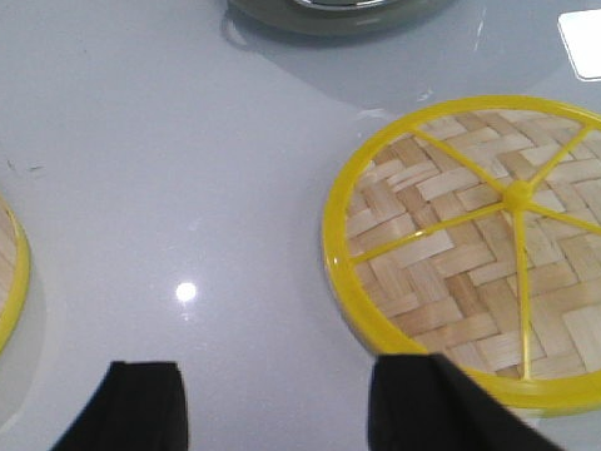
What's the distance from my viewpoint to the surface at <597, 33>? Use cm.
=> 49.6 centimeters
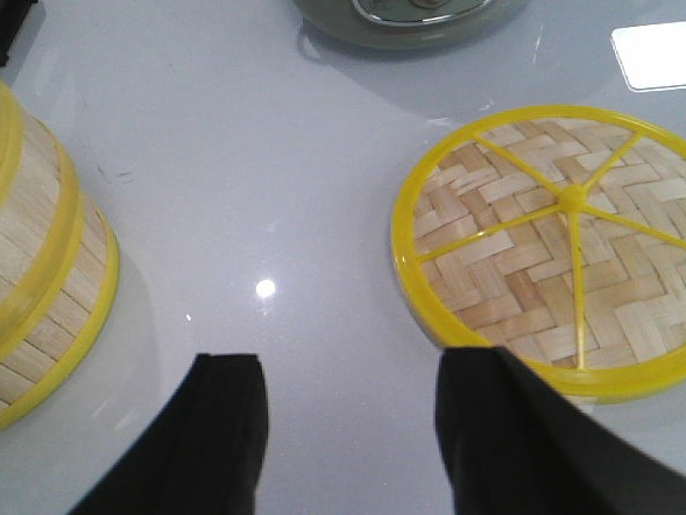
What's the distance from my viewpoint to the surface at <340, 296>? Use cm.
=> 38.9 centimeters
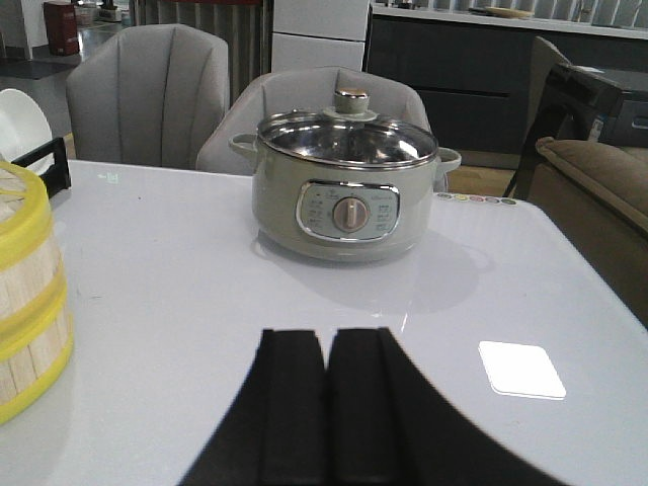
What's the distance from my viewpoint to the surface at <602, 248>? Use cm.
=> 129.1 centimeters
